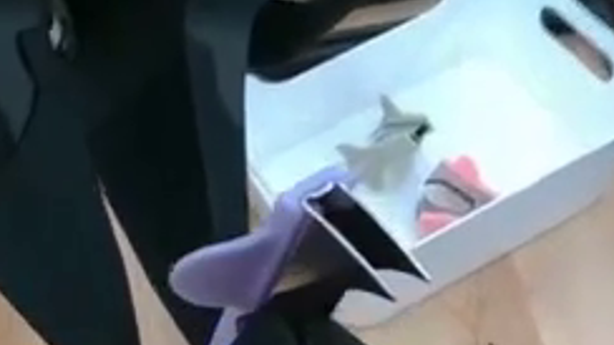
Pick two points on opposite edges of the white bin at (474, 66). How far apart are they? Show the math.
Actual size ~ 14.2 cm
Opposite edges: (400, 26), (519, 245)
Size in pixels = sqrt((519 - 400)**2 + (245 - 26)**2) = 249 px
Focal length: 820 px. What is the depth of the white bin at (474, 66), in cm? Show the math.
Distance = focal length * actual size / size in pixels = 820 * 14.2 / 249 = 46.8 cm
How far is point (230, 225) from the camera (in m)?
0.136
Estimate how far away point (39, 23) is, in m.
0.127
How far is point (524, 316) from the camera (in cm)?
42.5
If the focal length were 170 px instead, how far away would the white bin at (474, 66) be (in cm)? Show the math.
Distance = focal length * actual size / size in pixels = 170 * 14.2 / 249 = 9.7 cm
